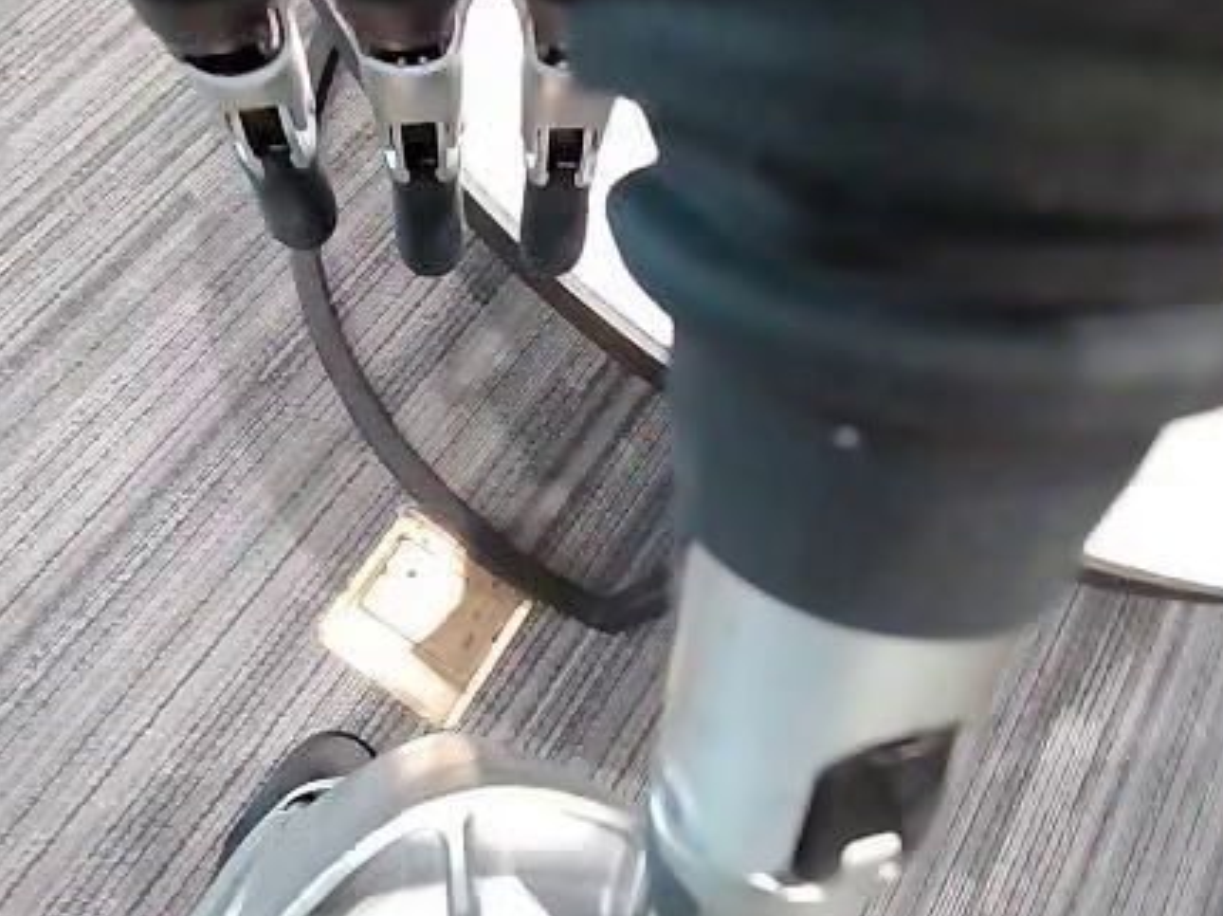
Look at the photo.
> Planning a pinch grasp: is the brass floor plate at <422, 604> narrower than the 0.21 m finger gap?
yes
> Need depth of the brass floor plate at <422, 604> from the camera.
24 in or so.
